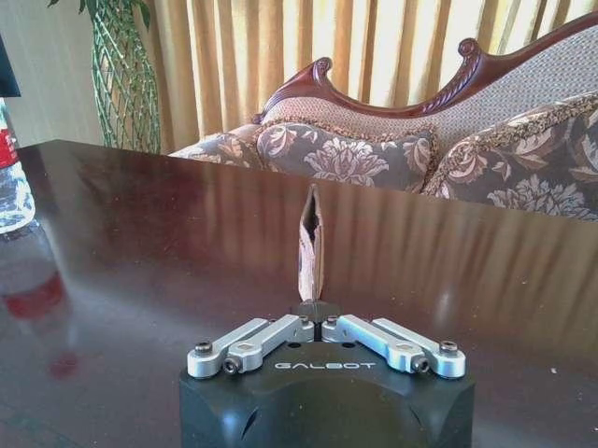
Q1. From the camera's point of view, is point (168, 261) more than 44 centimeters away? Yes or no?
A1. no

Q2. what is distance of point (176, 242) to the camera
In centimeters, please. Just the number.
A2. 33.8

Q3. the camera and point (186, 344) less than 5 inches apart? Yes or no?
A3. no

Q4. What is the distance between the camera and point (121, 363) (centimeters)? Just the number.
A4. 21.5

